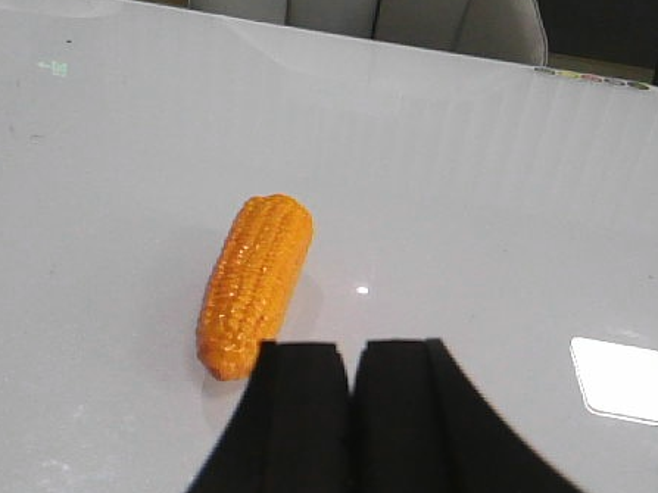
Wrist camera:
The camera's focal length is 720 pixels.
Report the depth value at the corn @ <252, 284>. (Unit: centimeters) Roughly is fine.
36 centimeters.

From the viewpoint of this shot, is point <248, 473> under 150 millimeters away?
yes

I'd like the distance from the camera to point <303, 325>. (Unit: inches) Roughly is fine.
It's roughly 16 inches from the lens.

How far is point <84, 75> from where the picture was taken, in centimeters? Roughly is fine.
Estimated at 65 centimeters.

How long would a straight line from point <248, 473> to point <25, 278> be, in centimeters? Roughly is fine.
It comes to 35 centimeters.

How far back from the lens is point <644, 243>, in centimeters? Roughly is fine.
It's 53 centimeters away.

